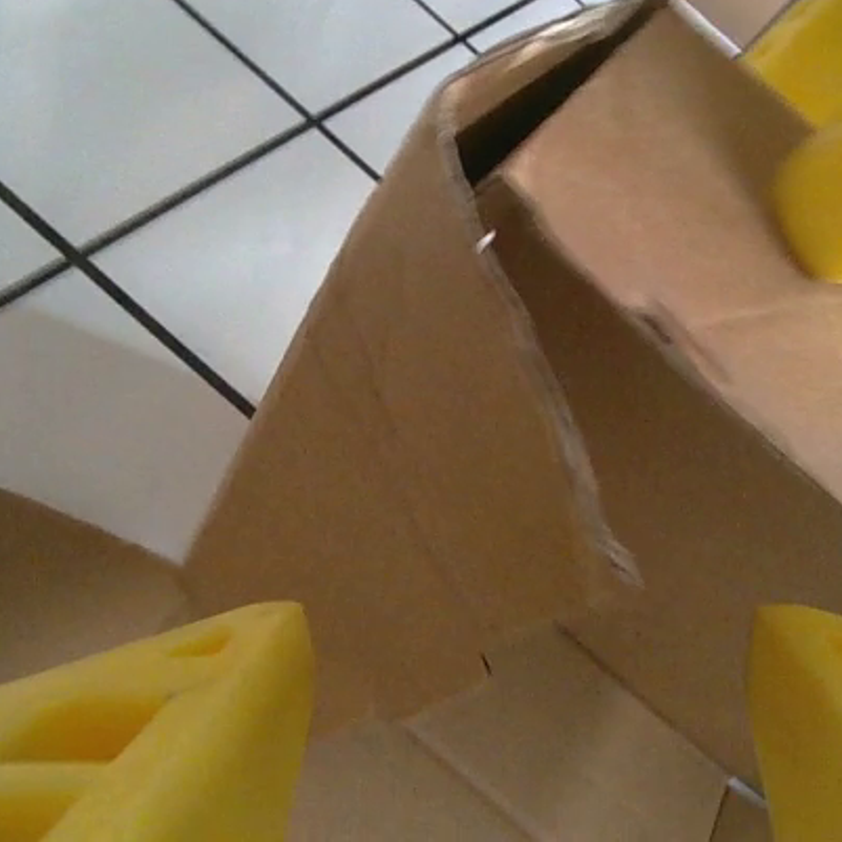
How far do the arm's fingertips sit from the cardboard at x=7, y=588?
13.4 centimeters.
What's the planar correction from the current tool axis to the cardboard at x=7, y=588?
Left by 10.8 centimeters; down by 5.0 centimeters.
